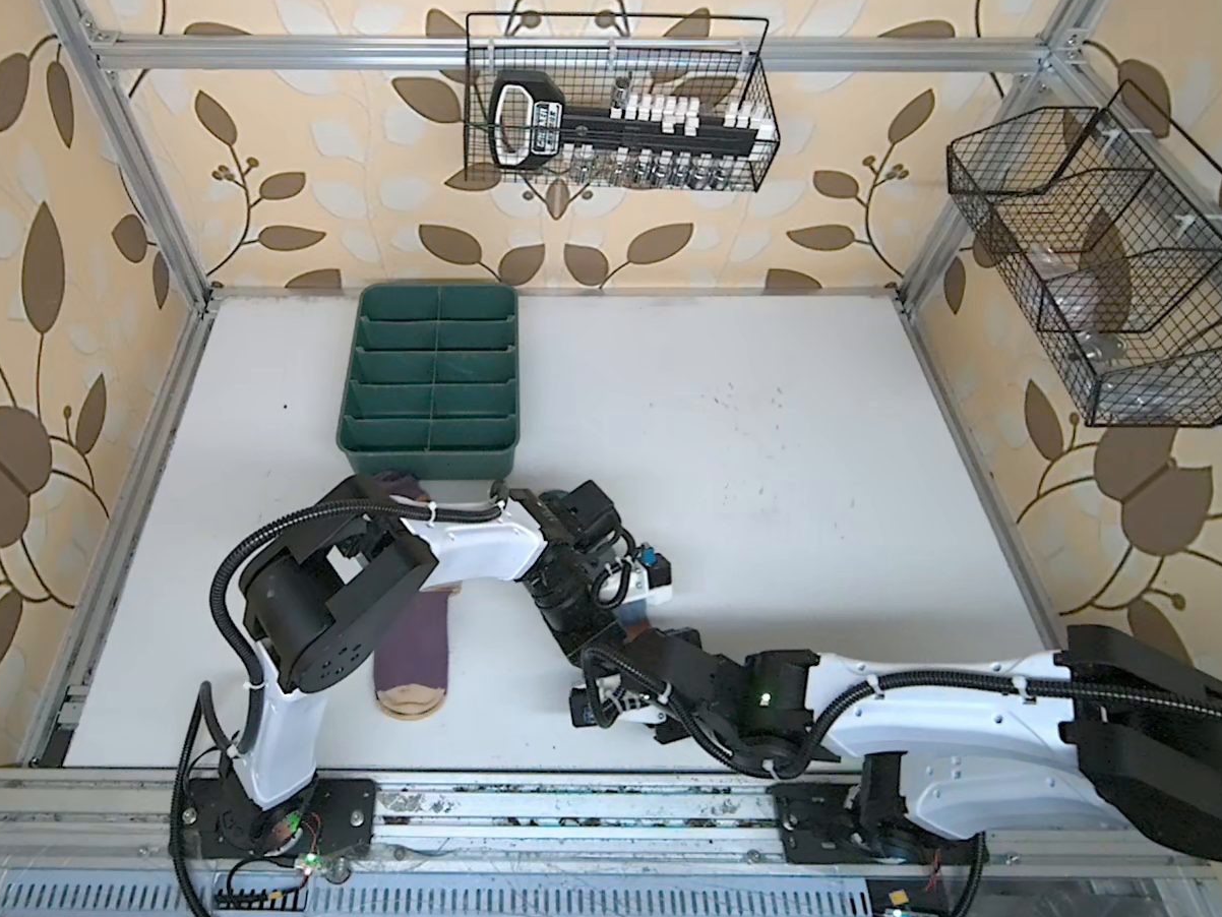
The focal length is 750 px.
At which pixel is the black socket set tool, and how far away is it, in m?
(532, 125), 0.852 m
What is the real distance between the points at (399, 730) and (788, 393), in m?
0.698
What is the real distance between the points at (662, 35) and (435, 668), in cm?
80.9
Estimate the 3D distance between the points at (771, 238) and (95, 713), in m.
1.111
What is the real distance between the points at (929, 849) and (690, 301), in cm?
78.2
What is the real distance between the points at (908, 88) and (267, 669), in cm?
101.2
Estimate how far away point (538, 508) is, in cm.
71.0
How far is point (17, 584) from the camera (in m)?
0.828
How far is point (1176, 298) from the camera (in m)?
0.728
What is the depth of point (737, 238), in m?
1.181
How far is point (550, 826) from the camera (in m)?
0.758
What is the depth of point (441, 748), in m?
0.813
